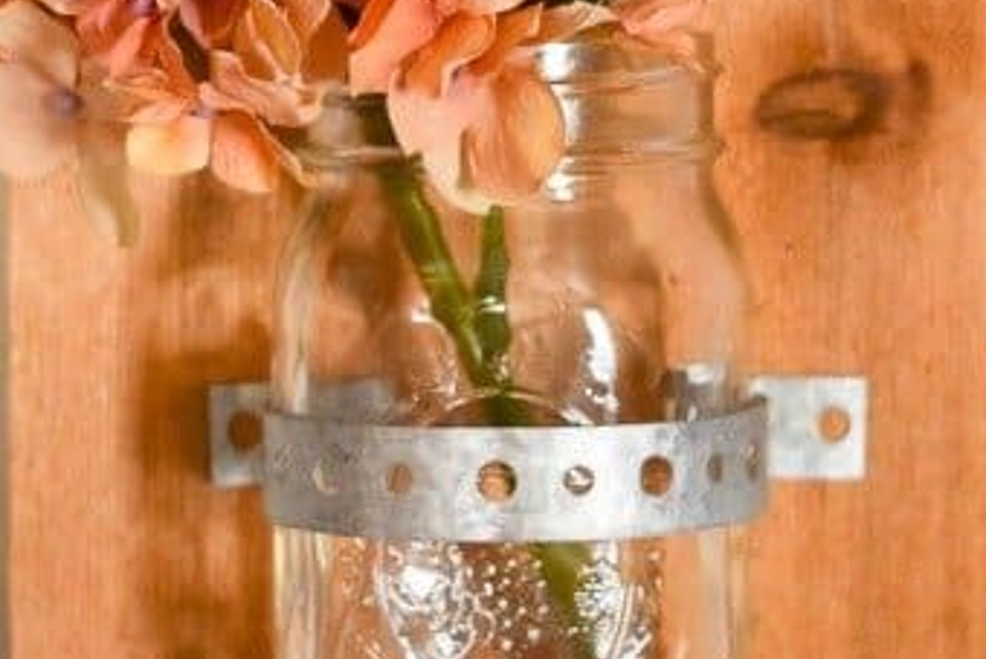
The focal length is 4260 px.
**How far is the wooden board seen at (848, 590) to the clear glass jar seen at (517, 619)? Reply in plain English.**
roughly 7.2 cm

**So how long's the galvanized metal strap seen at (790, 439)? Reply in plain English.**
I'd say 11.3 cm.

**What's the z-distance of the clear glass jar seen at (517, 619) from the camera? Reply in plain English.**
Approximately 69.1 cm.

